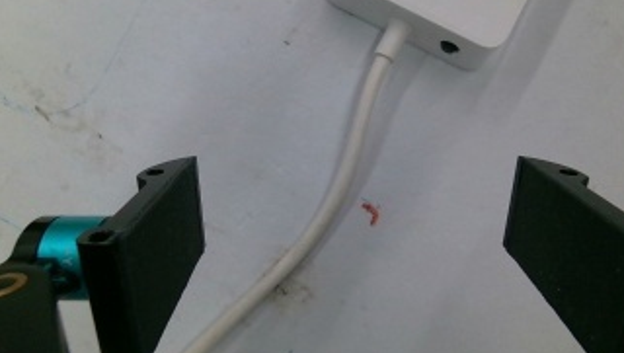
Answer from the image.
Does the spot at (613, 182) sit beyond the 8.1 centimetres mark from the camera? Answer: yes
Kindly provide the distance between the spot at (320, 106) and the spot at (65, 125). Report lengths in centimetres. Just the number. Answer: 13.0
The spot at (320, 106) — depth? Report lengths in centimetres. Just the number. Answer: 20.8
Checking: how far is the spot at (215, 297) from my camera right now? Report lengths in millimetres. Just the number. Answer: 205
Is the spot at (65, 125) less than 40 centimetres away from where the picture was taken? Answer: yes
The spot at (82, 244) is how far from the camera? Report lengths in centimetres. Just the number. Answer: 7.0
